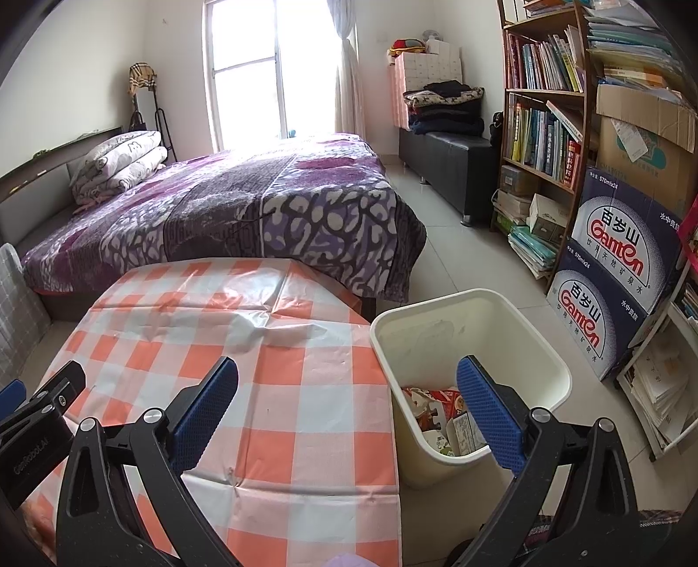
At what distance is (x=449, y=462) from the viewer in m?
0.19

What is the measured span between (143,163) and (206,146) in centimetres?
101.4

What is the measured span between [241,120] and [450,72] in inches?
76.18

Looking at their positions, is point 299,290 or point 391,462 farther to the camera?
point 299,290

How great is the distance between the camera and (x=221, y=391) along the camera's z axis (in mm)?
90

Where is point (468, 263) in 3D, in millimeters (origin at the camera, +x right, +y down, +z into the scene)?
(443, -75, 931)

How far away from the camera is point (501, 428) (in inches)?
2.63

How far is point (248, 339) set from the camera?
32.5 cm

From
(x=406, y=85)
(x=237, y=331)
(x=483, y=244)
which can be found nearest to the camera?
(x=237, y=331)

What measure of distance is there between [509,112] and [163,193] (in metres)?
1.37

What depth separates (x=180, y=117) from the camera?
192.0 cm

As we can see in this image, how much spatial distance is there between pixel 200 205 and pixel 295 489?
60.0 centimetres

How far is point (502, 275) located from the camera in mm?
862

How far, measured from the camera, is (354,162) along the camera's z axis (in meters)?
0.75

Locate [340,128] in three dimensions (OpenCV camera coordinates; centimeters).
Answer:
(-7.0, -134.6, 206.5)

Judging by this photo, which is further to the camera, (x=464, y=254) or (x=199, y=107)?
(x=199, y=107)

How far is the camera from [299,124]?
7.331 feet

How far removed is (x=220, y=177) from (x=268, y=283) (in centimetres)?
51.6

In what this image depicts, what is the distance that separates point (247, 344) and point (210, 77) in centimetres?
280.3

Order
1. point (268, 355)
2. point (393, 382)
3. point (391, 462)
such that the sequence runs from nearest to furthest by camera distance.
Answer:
1. point (391, 462)
2. point (393, 382)
3. point (268, 355)

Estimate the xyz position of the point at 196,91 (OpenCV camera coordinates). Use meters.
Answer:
(-1.474, -1.865, 1.804)

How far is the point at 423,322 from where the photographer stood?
1.253 ft

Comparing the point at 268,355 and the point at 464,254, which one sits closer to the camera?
the point at 268,355
